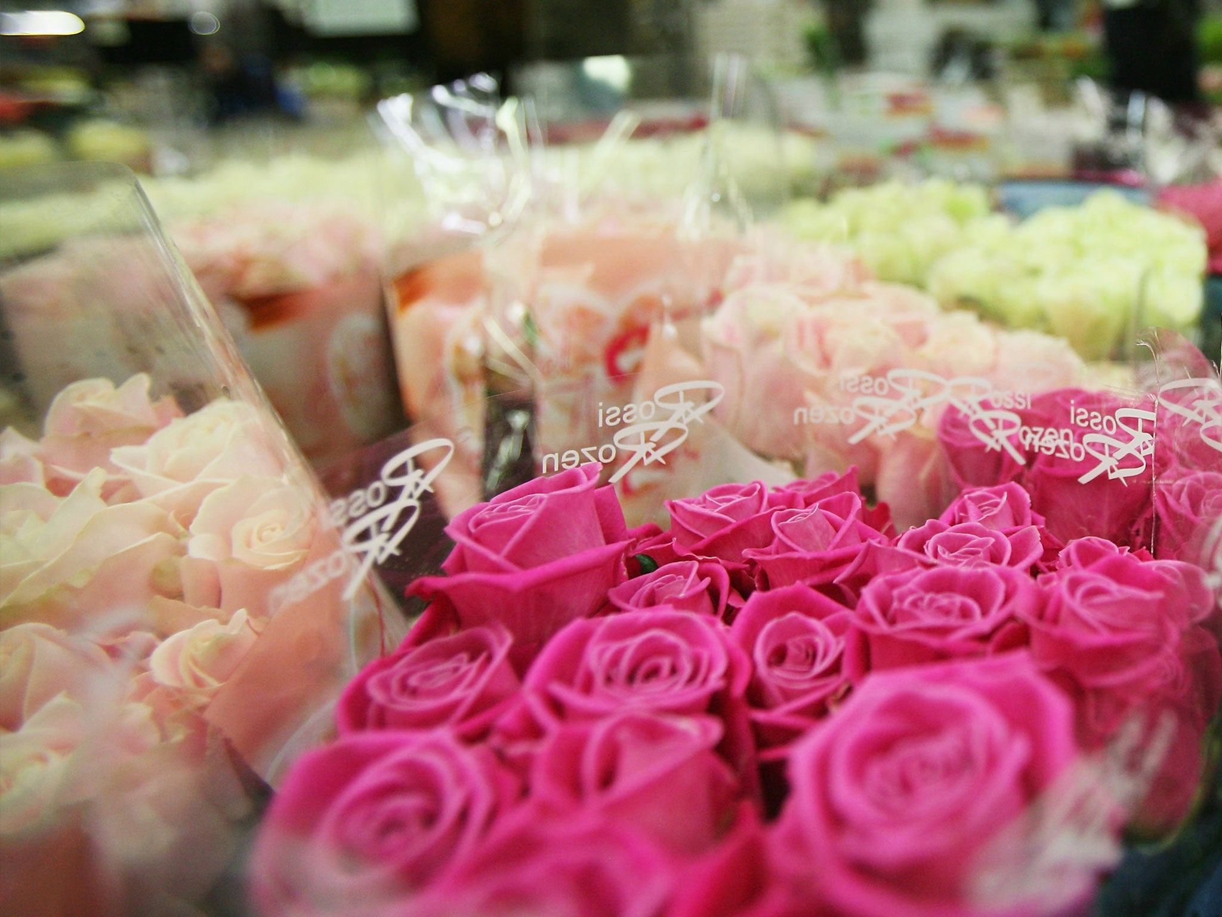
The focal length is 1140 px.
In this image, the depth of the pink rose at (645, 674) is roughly 0.26 meters.
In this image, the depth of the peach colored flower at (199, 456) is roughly 0.35 meters.
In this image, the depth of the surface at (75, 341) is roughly 0.39 meters.
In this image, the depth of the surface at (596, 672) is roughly 0.26 meters.
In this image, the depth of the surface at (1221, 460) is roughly 0.31 meters.
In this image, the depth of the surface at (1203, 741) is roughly 0.26 meters.
